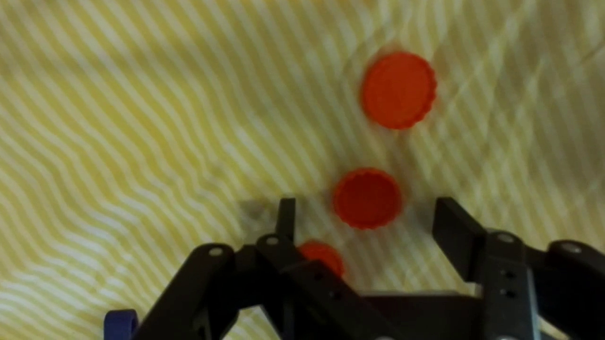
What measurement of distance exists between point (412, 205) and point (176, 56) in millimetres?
118

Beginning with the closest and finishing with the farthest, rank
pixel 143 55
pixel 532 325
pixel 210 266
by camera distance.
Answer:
1. pixel 532 325
2. pixel 210 266
3. pixel 143 55

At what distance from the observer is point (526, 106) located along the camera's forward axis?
0.466 feet

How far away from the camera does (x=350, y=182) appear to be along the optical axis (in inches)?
5.95

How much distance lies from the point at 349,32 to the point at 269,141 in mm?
54

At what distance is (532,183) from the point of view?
15.3 cm

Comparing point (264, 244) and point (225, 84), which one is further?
point (225, 84)

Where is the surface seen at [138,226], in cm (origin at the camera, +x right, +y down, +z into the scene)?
(-7.6, 2.5, 15.9)

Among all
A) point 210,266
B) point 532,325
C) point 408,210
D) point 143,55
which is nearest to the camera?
point 532,325

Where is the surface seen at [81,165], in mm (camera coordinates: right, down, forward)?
(-96, -3, 150)

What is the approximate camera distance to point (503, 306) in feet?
0.27

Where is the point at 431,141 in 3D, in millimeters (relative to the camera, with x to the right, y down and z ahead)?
(54, -13, 148)

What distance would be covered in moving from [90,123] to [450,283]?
178 millimetres

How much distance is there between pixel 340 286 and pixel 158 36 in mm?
115

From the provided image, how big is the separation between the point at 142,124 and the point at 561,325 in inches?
6.66

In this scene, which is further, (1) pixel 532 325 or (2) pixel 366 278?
(2) pixel 366 278

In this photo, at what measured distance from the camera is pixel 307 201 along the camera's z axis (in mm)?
156

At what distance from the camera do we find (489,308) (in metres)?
0.08

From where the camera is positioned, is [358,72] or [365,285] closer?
[358,72]

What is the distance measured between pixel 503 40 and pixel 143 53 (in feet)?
0.46

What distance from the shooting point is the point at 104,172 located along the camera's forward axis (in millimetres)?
151

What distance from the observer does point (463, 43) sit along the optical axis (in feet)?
0.45

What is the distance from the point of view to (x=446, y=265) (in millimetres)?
166
